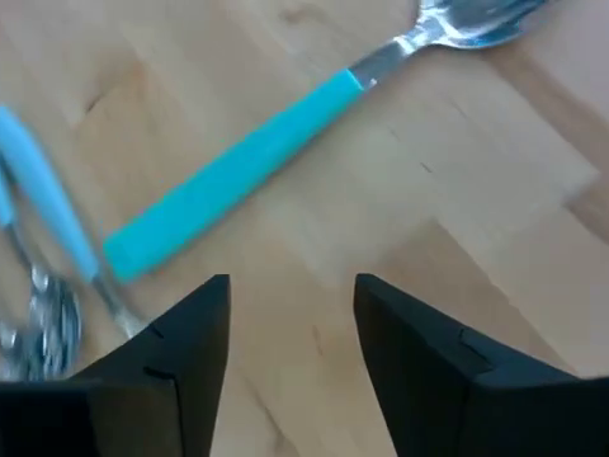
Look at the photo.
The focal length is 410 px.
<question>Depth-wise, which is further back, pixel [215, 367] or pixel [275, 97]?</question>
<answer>pixel [275, 97]</answer>
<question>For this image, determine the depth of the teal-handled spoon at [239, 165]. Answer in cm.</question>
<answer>14.3</answer>
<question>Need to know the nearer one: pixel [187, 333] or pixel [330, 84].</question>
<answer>pixel [187, 333]</answer>
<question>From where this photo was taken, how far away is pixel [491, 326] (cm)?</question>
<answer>13.4</answer>
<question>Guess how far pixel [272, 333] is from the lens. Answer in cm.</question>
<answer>14.9</answer>
